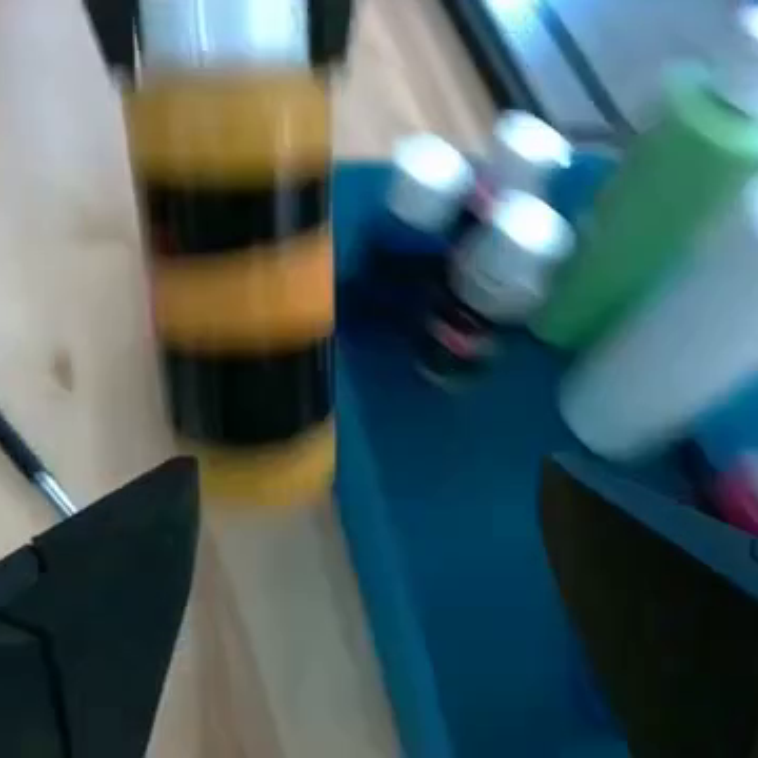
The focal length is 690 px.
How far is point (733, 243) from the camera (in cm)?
23.0
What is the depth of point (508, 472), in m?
0.311
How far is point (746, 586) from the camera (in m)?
0.063
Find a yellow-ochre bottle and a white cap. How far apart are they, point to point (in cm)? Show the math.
Yellow-ochre bottle: at (228, 114), depth ≈ 9.5 cm
White cap: at (201, 32), depth ≈ 9.3 cm
Gap across the image ≈ 1.1 cm
Depth gap = 9.5 - 9.3 = 0.2 cm
Distance = √(gap across the image² + depth gap²) = √(1.1² + 0.2²) = 1.1 cm
